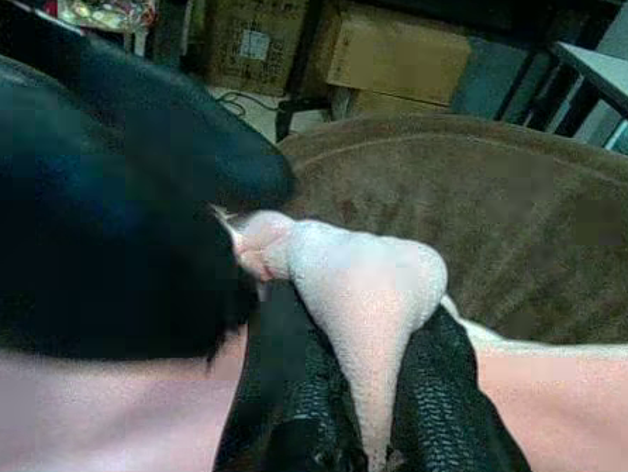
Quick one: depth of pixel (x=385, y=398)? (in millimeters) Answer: 65
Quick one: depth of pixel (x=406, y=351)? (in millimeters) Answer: 73
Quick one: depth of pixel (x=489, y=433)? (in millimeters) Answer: 62
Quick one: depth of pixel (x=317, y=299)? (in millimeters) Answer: 76
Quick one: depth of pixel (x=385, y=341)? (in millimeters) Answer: 71
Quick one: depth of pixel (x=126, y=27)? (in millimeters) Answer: 1703
